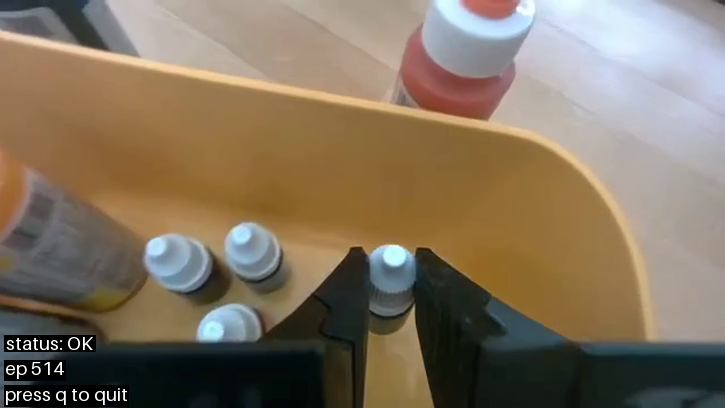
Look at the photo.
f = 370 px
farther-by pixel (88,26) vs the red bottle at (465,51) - 4.1 centimetres
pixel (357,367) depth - 6.6 centimetres
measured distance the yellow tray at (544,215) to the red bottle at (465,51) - 5.2 centimetres
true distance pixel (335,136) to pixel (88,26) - 10.8 centimetres
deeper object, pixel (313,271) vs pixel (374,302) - pixel (313,271)
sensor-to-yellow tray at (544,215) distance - 10.7 centimetres
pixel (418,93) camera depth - 11.2 centimetres
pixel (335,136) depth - 10.9 centimetres
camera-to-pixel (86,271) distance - 11.4 centimetres
